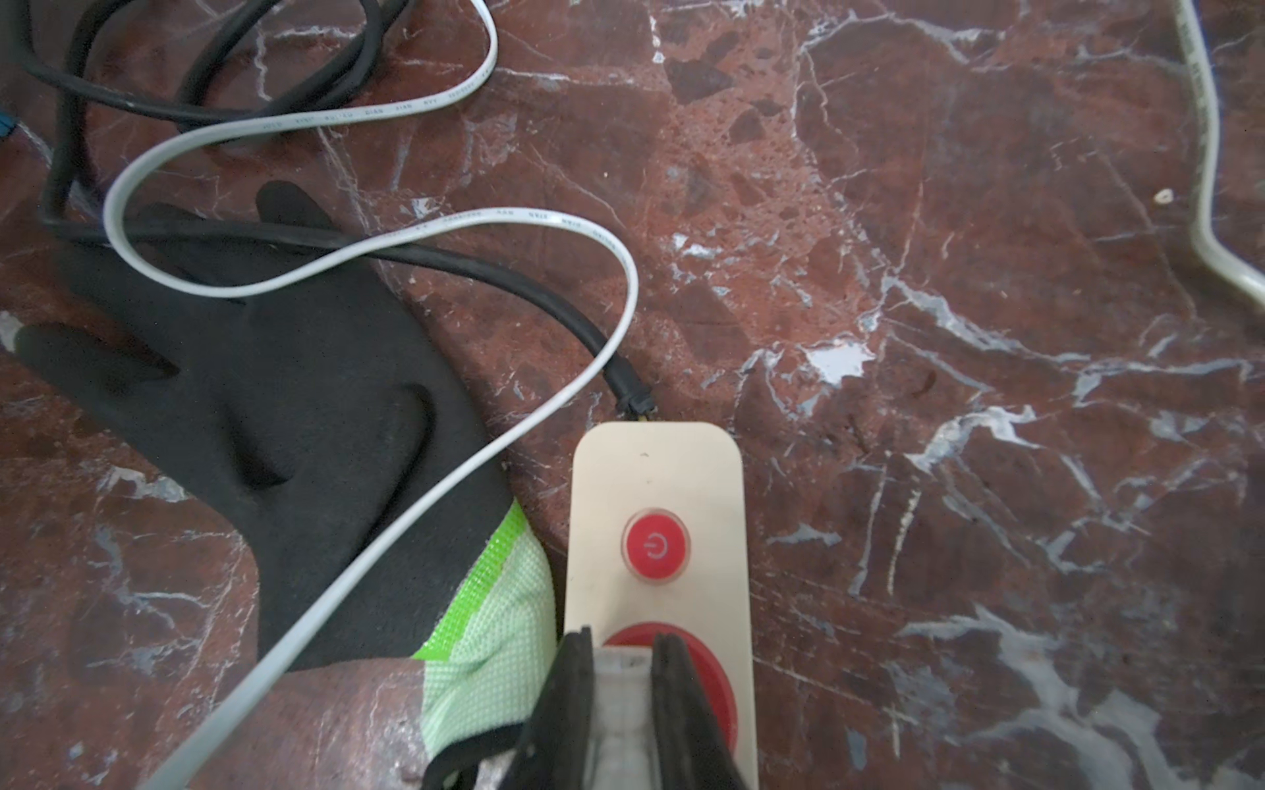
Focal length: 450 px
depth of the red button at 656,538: 112mm
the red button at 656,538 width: 16mm
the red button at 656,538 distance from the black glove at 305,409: 128mm
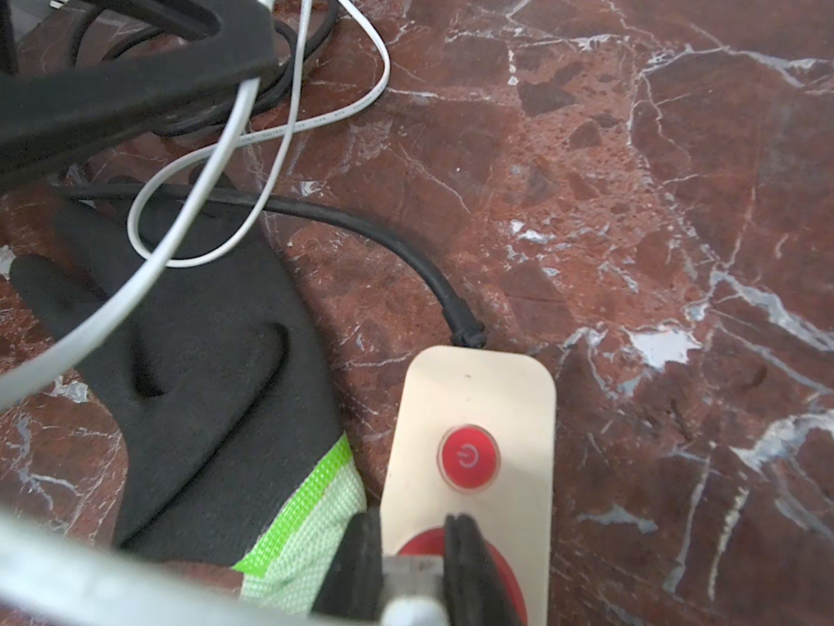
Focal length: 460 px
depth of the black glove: 174mm
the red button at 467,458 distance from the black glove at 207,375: 103mm
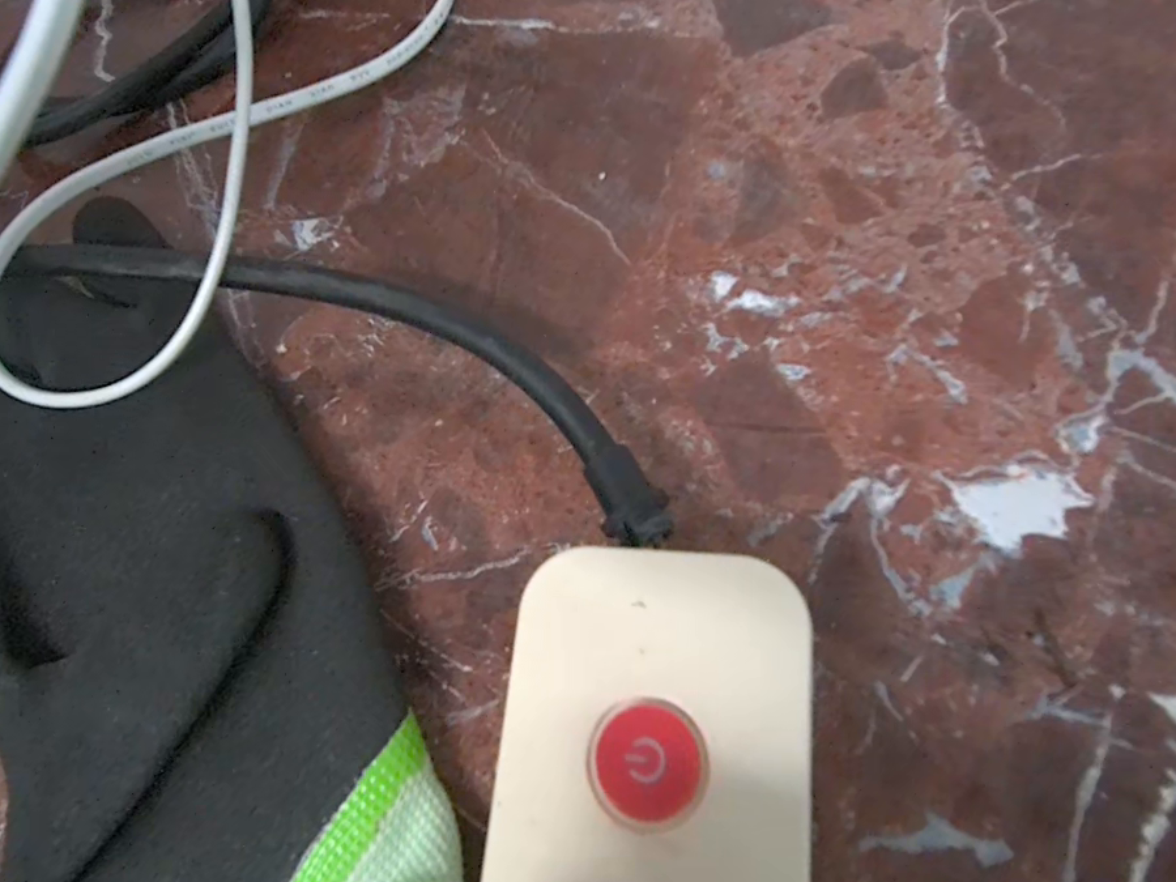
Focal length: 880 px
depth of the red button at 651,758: 129mm
